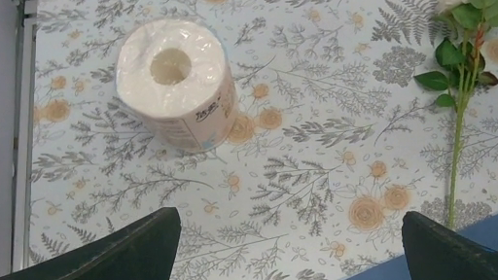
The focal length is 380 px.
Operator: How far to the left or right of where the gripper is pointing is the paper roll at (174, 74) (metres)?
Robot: left by 0.115 m
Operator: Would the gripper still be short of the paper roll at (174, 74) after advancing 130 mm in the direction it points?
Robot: yes
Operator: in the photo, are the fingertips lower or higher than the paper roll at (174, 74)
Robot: lower
